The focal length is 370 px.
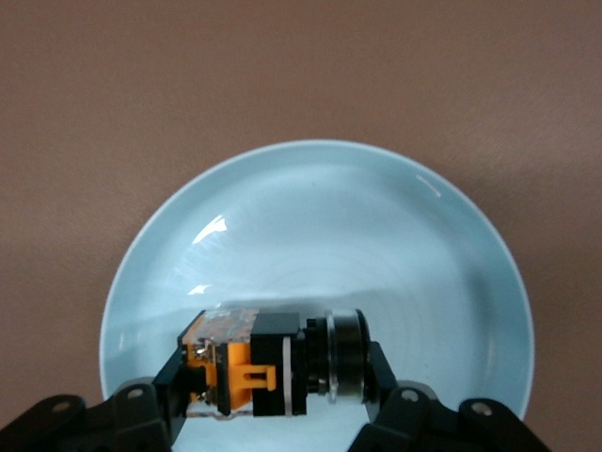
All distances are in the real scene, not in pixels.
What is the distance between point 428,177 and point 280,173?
0.207 ft

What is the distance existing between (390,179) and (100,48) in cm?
14.4

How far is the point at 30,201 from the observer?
0.545 feet

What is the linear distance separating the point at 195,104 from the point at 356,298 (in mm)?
115

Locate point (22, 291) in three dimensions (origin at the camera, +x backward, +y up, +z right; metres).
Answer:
(-0.168, -0.029, -0.131)

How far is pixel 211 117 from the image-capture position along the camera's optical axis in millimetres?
167

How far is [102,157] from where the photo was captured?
0.546 feet

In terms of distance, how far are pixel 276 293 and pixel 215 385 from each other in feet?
0.172

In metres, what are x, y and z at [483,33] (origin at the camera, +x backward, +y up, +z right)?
(-0.169, 0.092, 0.084)

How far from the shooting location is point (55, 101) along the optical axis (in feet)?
0.540

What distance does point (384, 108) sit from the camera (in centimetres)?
17.0

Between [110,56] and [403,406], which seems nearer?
[403,406]

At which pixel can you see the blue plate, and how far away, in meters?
[470, 246], 0.161 meters

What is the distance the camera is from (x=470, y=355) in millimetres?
168

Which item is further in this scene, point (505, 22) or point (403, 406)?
point (505, 22)

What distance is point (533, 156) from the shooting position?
0.568 feet

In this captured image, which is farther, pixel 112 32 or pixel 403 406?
pixel 112 32

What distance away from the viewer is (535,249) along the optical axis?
0.175 m
